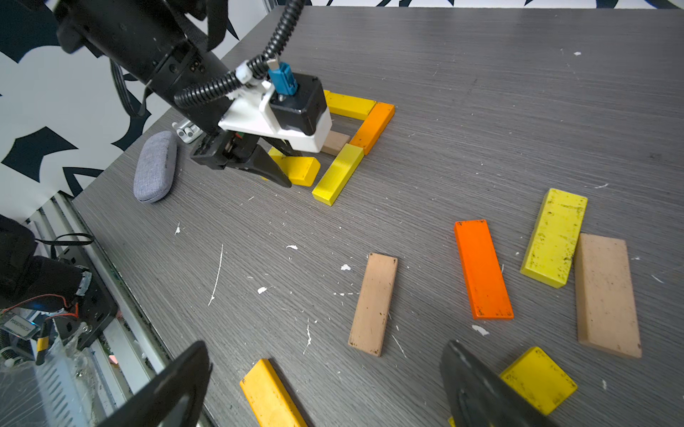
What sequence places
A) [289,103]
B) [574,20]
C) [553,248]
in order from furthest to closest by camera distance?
[574,20] → [553,248] → [289,103]

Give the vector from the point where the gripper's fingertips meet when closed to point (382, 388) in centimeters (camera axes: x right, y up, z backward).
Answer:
(4.6, -9.5, -11.9)

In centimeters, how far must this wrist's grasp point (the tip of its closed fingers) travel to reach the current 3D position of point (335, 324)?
16.7

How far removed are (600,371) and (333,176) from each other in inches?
11.54

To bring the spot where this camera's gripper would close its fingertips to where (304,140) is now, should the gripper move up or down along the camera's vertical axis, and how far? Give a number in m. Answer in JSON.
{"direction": "up", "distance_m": 0.106}

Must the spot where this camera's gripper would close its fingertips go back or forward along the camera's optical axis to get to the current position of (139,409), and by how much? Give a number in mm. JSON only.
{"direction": "back", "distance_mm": 33}

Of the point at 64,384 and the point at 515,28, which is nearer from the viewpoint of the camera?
the point at 64,384

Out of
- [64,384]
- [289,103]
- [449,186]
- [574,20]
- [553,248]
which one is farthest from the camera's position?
[574,20]

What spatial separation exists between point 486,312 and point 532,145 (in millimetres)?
197

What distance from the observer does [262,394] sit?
228 millimetres

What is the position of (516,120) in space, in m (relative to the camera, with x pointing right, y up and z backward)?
(0.233, 0.111, -0.299)

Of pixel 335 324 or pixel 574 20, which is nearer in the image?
pixel 335 324

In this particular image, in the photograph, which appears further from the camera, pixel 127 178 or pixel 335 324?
pixel 127 178

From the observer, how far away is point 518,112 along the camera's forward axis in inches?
11.92

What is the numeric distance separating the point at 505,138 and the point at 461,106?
76mm

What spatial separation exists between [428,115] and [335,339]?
30.4 centimetres

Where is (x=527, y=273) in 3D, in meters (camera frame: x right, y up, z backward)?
(0.181, -0.049, -0.218)

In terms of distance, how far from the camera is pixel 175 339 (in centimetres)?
29.9

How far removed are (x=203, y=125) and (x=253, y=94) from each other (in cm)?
6.4

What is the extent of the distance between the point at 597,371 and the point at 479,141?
9.12 inches

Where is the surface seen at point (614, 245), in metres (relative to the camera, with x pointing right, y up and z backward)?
(0.243, -0.024, -0.204)

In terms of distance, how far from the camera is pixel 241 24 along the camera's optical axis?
2.381ft

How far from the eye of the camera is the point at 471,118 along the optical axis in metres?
0.319

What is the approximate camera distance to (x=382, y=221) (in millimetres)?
289

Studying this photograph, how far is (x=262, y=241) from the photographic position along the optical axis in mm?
330

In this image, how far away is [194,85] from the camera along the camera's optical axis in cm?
18.8

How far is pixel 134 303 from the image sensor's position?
352 mm
